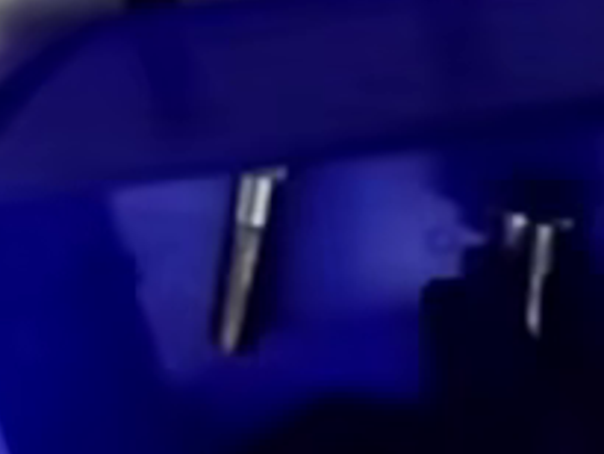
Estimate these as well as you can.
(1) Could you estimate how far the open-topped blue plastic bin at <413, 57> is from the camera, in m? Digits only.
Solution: 0.137
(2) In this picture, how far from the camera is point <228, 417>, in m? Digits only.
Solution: 0.221
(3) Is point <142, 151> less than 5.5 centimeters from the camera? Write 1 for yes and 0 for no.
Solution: 0
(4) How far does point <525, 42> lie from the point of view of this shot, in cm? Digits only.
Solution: 13.4
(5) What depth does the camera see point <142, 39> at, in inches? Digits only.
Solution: 6.7
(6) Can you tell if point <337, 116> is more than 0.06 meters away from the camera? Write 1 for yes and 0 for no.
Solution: 1
